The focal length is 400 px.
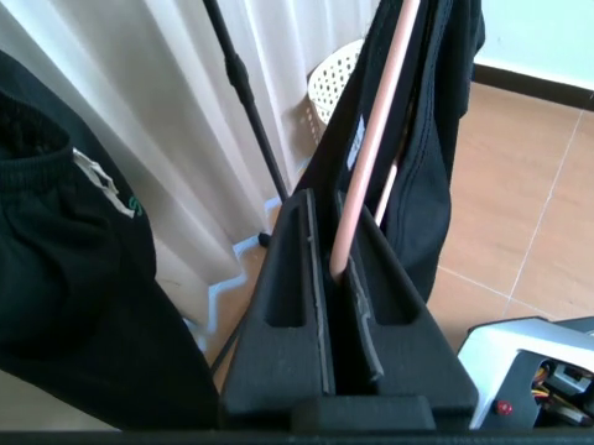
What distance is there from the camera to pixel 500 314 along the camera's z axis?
1179 millimetres

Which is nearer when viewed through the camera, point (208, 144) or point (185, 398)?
point (185, 398)

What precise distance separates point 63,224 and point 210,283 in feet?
3.204

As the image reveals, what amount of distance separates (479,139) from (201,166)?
105.7 cm

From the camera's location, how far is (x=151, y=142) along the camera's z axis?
85.6cm

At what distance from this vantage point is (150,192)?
2.959ft

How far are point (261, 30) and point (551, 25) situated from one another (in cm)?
99.4

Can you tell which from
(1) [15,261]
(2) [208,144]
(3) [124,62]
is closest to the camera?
(1) [15,261]

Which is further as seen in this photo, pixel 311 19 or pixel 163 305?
pixel 311 19

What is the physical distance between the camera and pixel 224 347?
1.287 meters

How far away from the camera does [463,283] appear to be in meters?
1.245

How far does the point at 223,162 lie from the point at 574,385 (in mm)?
1008

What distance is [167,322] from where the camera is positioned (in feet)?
1.896

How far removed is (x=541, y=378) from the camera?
90.6 cm

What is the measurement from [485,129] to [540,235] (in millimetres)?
473

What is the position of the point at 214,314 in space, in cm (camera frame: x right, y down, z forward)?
(-27.9, 31.3, 136.2)

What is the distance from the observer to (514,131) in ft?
4.880

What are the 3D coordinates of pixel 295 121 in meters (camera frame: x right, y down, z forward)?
(-0.006, -0.338, 1.349)

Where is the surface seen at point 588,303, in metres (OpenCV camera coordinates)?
(0.830, 0.231, 1.140)

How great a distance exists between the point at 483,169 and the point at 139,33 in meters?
1.192

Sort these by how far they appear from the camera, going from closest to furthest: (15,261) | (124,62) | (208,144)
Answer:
1. (15,261)
2. (124,62)
3. (208,144)

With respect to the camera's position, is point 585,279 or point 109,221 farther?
point 585,279

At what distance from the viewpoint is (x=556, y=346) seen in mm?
865
